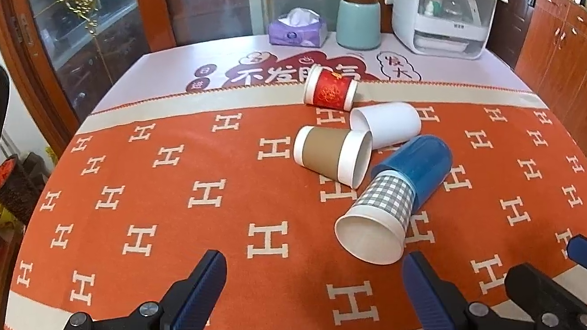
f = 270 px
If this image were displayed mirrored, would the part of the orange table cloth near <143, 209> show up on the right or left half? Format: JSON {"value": "right"}
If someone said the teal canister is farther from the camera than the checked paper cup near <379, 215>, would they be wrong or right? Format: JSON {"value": "right"}
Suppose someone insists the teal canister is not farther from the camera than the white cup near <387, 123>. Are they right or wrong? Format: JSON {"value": "wrong"}
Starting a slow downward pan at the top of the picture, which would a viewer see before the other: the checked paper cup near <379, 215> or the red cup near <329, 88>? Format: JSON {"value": "the red cup"}
